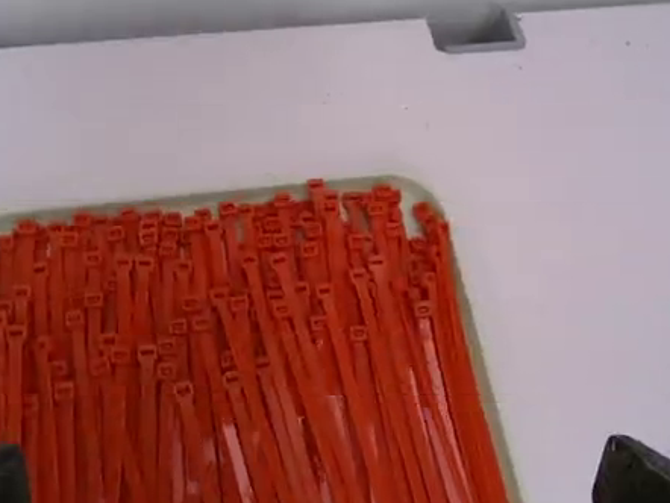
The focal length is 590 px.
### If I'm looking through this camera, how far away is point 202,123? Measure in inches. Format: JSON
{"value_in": 13.9}

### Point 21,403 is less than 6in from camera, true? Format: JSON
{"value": false}

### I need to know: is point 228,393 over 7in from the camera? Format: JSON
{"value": true}

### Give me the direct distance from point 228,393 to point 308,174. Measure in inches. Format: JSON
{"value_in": 5.4}

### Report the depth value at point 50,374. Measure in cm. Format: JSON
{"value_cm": 27.2}

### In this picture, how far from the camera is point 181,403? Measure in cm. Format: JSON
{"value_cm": 27.6}

